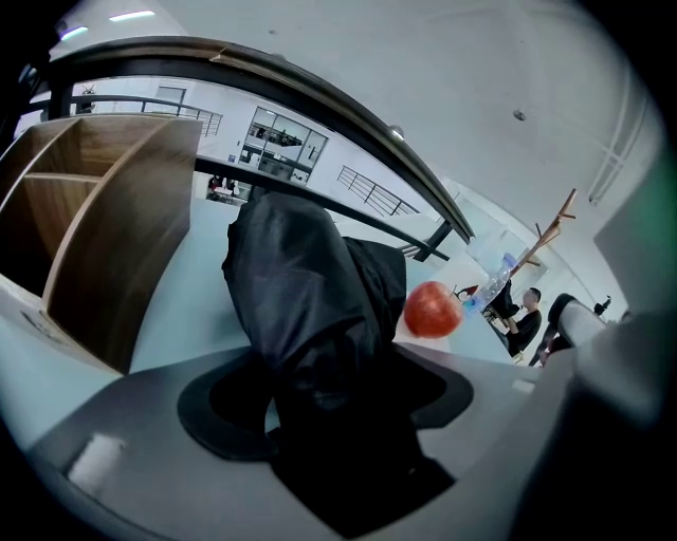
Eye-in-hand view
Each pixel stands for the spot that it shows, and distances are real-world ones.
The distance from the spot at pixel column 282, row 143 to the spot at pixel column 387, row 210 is 492.6 cm.
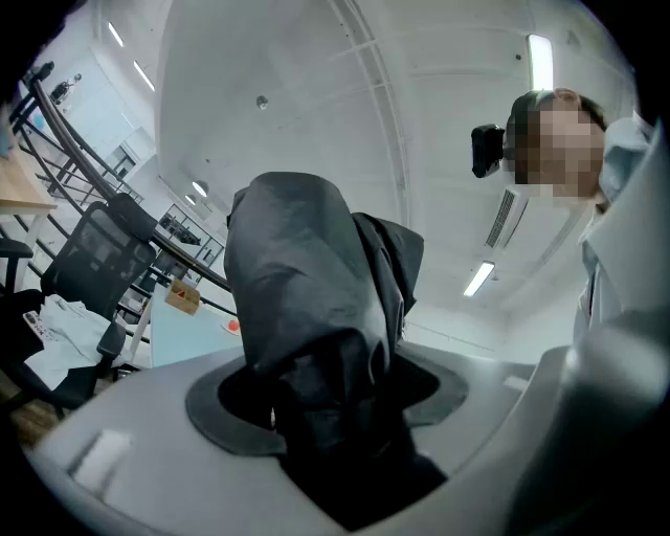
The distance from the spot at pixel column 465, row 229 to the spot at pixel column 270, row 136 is 407.2 cm.
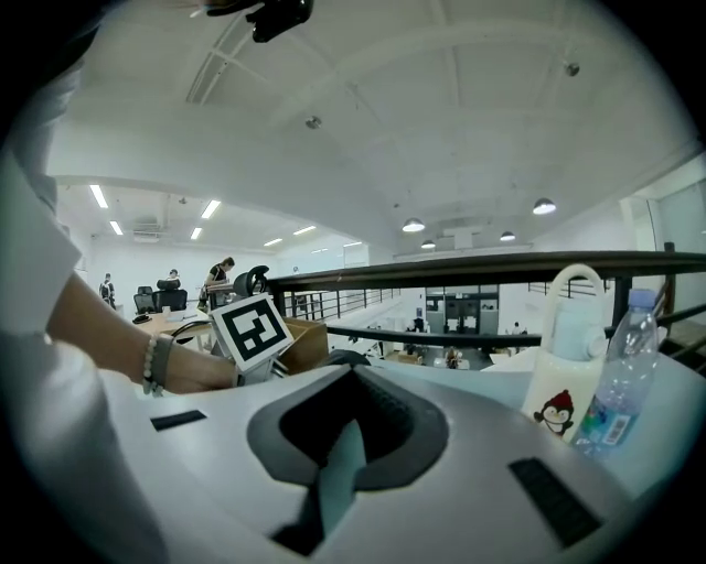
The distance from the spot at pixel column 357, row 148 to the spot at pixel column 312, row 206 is 141.6 cm.
